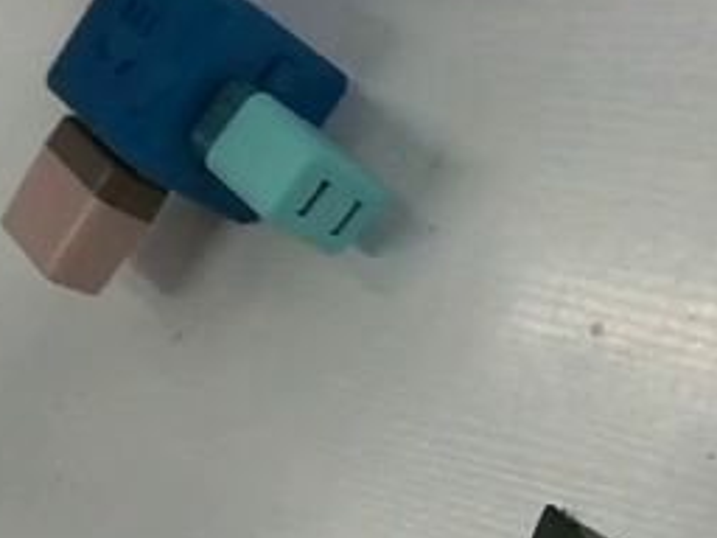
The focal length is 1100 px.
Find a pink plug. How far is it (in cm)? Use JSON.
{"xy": [77, 217], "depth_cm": 34.8}
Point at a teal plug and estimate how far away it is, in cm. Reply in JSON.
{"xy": [292, 175], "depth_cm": 30.1}
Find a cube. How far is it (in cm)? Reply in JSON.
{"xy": [189, 63], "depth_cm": 31.8}
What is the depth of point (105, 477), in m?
0.391
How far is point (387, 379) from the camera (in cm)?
32.8
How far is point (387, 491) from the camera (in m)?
0.322
